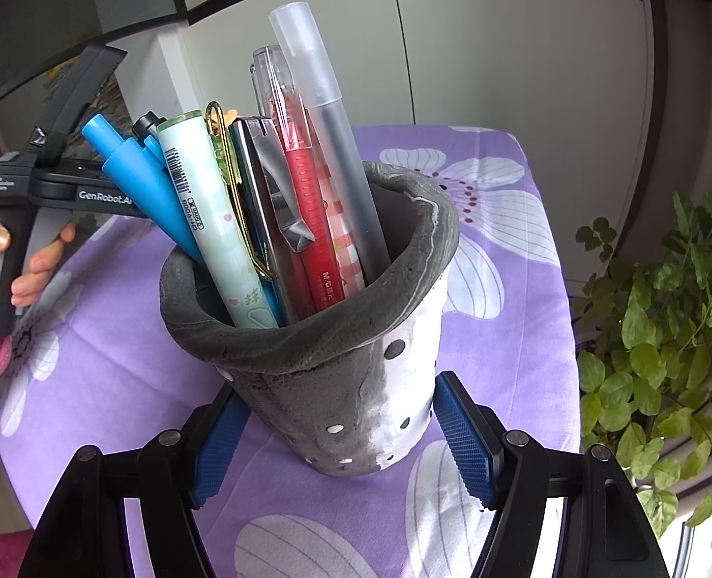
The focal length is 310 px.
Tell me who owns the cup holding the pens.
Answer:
I can't tell who owns it from the photo.
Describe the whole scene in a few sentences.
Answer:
A dark grey and white spotted cup full of pens stands on a table covered with a purple cloth with large white flowers. Black gripper jaws with blue pads are on either side of the cup, and another black device is held by a hand at the left. A leafy green plant is on the right.
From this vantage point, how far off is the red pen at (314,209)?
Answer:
0.075 meters
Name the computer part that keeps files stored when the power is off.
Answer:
The storage drive, such as an SSD
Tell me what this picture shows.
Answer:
It shows a two-jawed gripper around a spotted cup of pens on a flowery tablecloth.
